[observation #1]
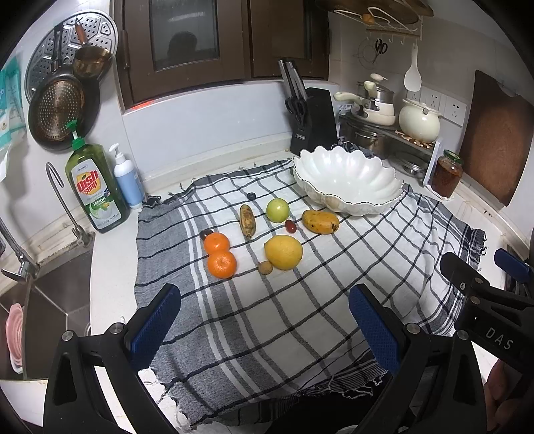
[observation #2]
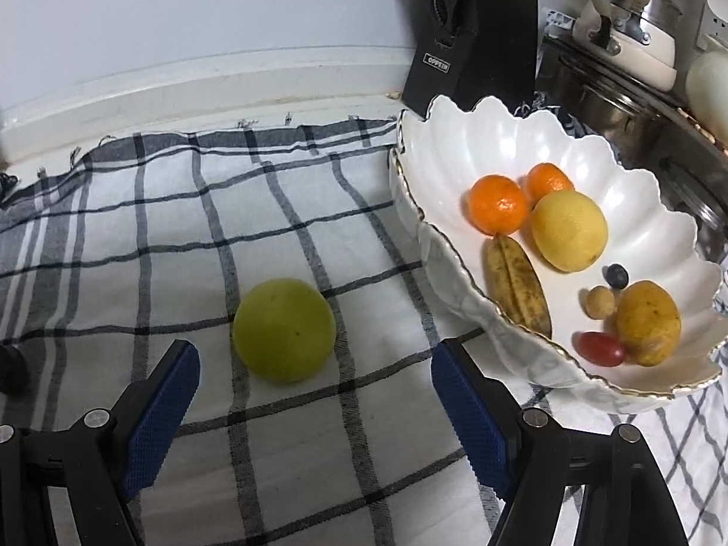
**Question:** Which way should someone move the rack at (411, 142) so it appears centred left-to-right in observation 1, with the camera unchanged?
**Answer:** left

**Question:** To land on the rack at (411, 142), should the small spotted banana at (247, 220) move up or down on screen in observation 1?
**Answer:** up

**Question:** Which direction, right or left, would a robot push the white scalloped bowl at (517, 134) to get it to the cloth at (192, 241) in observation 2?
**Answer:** left

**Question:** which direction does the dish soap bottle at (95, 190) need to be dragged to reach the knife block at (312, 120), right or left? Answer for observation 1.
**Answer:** right

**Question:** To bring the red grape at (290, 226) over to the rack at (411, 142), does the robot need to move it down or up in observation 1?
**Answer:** up

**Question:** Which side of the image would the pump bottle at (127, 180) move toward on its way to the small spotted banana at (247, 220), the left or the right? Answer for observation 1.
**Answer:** right

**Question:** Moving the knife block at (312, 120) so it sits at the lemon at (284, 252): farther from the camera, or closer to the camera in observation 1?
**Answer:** closer

